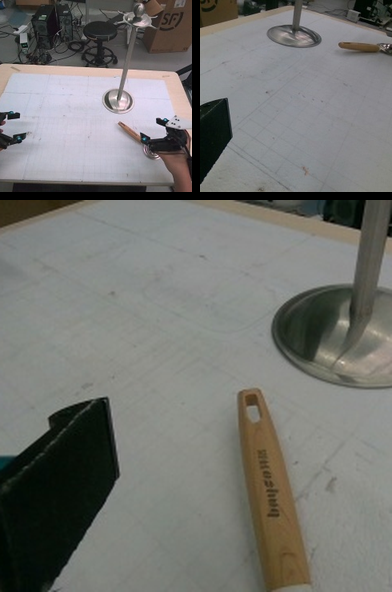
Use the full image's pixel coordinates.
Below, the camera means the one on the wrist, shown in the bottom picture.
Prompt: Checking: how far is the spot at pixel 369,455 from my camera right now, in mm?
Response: around 200 millimetres

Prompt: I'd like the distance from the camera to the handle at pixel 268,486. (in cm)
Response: around 18 centimetres

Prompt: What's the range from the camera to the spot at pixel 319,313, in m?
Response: around 0.30 metres

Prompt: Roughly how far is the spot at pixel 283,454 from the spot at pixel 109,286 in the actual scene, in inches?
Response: around 12 inches

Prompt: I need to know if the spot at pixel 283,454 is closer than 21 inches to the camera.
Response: yes

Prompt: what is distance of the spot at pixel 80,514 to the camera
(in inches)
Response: around 3 inches

